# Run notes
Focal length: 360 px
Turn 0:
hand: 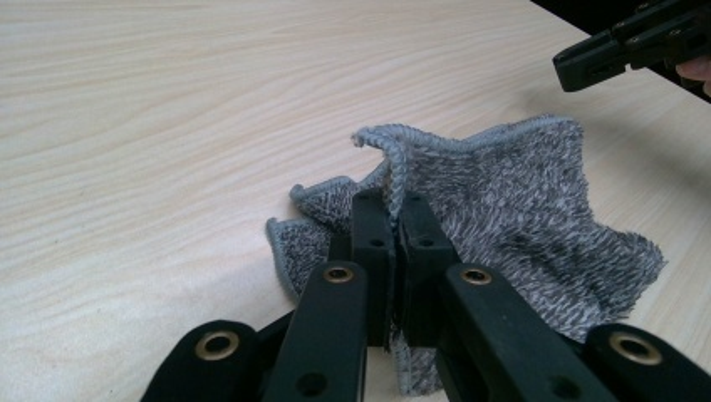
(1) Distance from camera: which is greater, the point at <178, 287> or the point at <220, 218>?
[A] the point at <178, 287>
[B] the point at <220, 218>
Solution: B
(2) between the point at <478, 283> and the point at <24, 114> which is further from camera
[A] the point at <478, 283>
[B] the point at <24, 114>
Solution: B
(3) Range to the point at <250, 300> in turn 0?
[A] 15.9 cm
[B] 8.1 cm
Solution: A
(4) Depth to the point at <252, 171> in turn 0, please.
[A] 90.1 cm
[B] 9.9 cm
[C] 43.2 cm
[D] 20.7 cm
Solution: D
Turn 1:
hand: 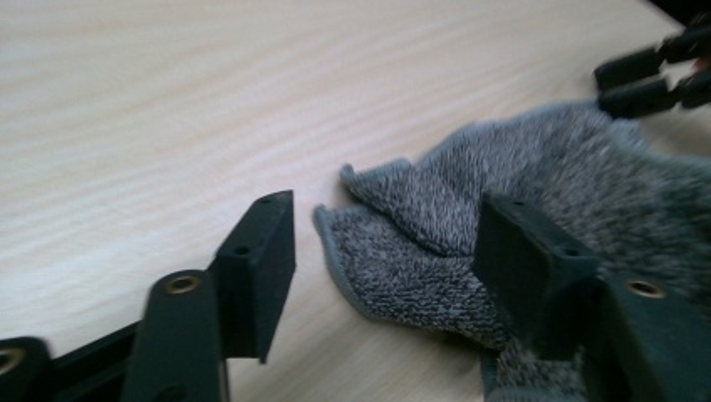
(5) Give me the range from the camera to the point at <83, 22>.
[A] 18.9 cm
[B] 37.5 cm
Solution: A
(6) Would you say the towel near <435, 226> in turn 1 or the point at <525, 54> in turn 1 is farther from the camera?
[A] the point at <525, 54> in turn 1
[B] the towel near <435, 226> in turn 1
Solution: A
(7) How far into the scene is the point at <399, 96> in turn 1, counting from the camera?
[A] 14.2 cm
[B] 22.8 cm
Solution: B
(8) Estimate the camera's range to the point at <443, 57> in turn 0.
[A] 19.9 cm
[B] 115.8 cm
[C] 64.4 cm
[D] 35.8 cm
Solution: D
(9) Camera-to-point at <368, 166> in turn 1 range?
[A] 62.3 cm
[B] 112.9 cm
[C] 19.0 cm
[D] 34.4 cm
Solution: C
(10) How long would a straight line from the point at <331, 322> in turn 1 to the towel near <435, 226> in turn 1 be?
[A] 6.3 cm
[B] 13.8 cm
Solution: A
